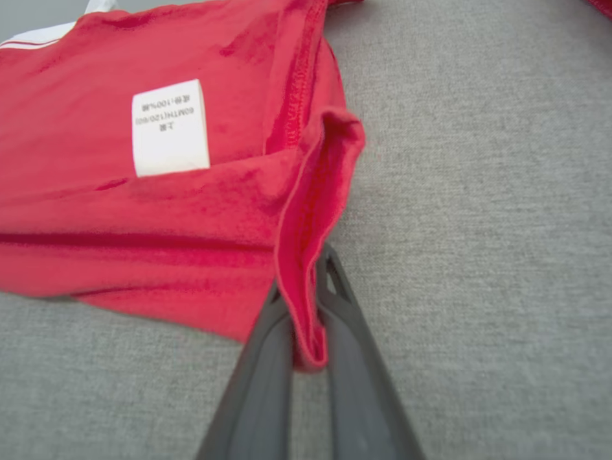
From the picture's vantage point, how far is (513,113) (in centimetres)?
13.5

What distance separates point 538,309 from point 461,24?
0.166 m

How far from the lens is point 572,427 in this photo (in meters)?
0.081

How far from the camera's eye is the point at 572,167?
0.117 meters

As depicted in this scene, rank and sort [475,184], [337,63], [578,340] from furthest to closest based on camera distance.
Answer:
[337,63] > [475,184] > [578,340]

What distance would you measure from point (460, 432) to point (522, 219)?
0.071 meters

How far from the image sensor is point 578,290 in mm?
96

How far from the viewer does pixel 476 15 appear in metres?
0.184

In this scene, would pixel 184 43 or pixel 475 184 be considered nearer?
pixel 475 184

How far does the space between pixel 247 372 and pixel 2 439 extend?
0.389 ft

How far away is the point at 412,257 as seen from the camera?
110 millimetres

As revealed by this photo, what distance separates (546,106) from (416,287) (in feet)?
0.330

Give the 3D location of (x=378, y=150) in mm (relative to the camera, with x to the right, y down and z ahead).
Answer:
(31, -34, 137)

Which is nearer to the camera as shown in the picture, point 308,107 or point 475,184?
point 475,184

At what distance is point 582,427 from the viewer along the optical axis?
0.080m

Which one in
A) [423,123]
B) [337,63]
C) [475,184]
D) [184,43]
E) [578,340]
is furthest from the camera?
[184,43]

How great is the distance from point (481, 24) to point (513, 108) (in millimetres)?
75

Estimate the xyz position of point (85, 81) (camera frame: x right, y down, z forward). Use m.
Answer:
(-0.144, -0.097, 0.200)

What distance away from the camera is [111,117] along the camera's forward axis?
17.4cm

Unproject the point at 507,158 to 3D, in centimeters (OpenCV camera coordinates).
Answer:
(7.8, -2.7, 12.4)

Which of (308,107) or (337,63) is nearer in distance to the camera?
(308,107)

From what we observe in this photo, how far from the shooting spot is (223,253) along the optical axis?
0.119 m

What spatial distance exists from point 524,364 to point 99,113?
0.226 meters
